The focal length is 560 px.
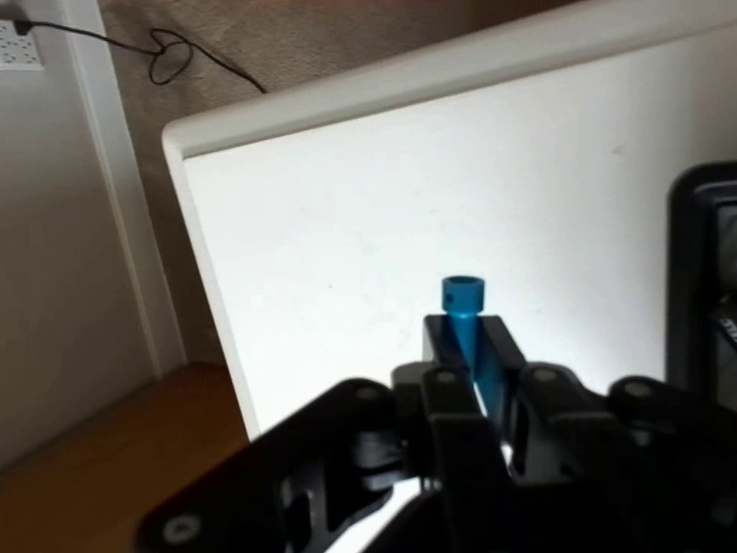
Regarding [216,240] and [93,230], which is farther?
[93,230]

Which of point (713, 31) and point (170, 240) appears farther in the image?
point (170, 240)

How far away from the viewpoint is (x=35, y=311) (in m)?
1.076

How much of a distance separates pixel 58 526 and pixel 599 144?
0.917 m

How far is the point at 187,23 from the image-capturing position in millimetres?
1103

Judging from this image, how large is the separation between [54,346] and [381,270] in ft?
3.391

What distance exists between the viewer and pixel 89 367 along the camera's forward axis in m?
1.168

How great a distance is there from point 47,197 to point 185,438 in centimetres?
54.4

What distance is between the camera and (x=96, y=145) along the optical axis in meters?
1.193

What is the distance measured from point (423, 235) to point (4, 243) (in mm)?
1025

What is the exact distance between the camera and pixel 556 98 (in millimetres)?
231

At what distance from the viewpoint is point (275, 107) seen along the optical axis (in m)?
0.296

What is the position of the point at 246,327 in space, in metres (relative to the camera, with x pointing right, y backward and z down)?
(-0.076, -0.349, 0.032)

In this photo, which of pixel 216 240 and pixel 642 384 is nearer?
pixel 642 384

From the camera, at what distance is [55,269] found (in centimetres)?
111.1

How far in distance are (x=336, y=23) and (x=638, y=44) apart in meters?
0.851

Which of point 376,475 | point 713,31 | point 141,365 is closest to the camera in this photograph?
point 376,475

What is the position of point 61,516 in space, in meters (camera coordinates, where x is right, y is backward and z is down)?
(-0.466, -0.849, 0.364)

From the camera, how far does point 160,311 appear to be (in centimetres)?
132.2

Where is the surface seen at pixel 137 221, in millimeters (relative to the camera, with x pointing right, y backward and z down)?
(-523, -1271, -124)

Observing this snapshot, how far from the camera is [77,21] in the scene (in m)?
1.159

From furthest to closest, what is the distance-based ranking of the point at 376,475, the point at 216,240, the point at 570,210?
1. the point at 216,240
2. the point at 570,210
3. the point at 376,475

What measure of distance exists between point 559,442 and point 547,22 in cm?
18.5
